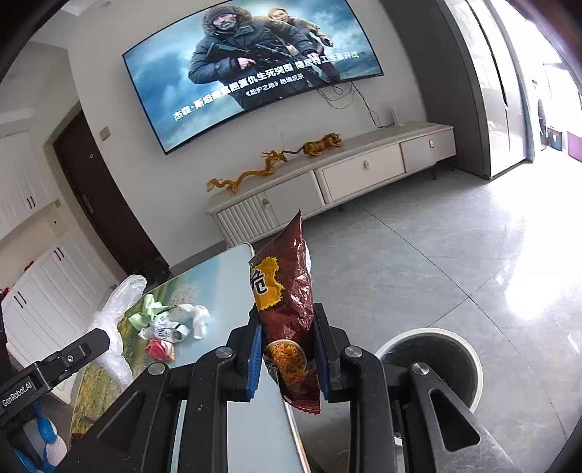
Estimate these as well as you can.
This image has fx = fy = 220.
What's the camera depth reading for the round bin at (x=437, y=360)? I need it in inches.

15.1 inches.

Camera-to-point (x=434, y=275) range? I need it in inches.

30.4 inches.

what depth is point (x=127, y=273) at
I need it in inches.

85.4 inches.

Find the depth of the dark red chip bag at (x=287, y=291). I need it in inches.

4.3 inches.

closer to camera: point (x=426, y=367) or point (x=350, y=278)?

Point (x=426, y=367).

